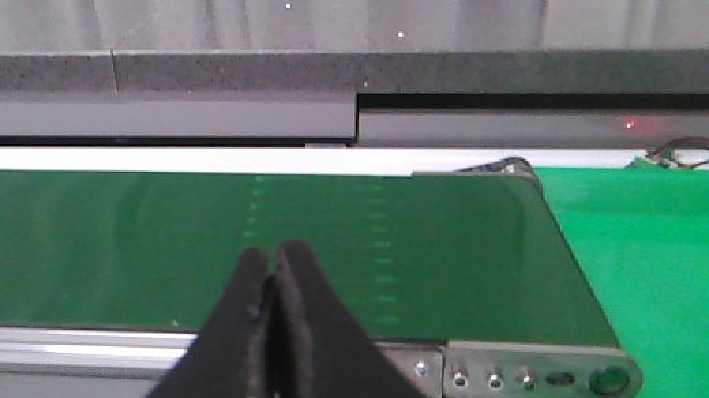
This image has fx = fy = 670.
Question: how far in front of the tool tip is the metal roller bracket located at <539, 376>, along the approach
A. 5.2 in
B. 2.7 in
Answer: A. 5.2 in

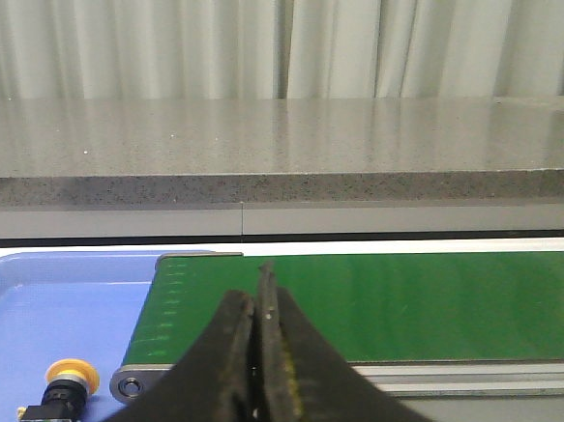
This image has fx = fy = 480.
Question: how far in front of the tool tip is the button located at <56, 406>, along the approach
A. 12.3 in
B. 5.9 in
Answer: B. 5.9 in

